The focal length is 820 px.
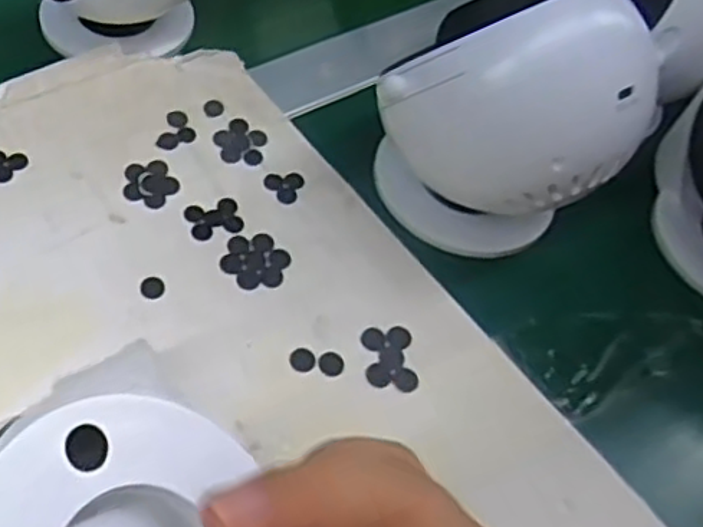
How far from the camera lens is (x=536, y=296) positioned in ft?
1.276

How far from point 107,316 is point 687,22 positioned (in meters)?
0.280

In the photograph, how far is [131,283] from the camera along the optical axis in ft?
1.127

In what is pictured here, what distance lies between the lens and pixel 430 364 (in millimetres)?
356

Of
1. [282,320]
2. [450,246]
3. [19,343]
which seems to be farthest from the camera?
[450,246]

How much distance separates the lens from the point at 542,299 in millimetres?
389

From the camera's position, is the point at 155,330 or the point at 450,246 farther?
the point at 450,246

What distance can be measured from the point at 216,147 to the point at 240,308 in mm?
89

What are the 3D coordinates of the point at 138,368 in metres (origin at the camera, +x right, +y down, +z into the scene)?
(-0.076, 0.037, 0.289)

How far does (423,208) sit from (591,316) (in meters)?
0.085

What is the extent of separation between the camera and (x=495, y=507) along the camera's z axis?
13.07 inches

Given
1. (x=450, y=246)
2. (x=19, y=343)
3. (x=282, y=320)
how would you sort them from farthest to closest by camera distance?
(x=450, y=246)
(x=282, y=320)
(x=19, y=343)

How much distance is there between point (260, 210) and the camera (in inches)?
15.01

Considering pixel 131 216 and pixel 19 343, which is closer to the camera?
pixel 19 343

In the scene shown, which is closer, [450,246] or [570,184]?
[570,184]

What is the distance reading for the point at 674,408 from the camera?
377mm

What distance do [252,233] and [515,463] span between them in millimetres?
141

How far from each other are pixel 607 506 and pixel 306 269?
5.68 inches

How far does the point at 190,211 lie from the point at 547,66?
164 mm

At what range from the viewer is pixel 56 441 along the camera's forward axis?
173 mm

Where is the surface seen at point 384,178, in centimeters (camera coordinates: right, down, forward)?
(1.5, -4.2, 40.8)

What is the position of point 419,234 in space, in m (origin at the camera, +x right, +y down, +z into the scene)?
(0.029, -0.014, 0.395)

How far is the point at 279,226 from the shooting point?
37.8cm
